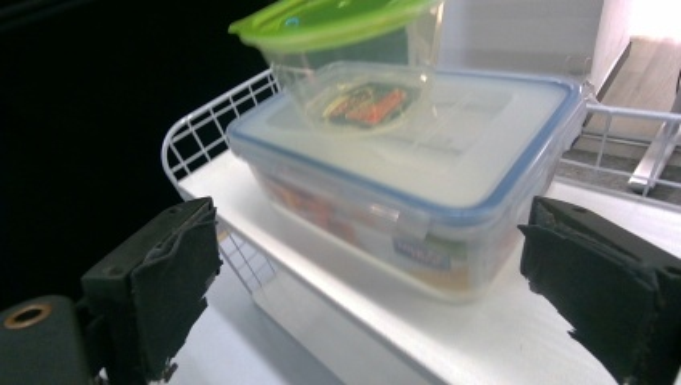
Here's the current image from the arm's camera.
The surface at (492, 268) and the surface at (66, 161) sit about 121 cm from each other.
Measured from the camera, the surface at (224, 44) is 116 cm away.
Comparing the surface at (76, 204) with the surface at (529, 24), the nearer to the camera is the surface at (76, 204).
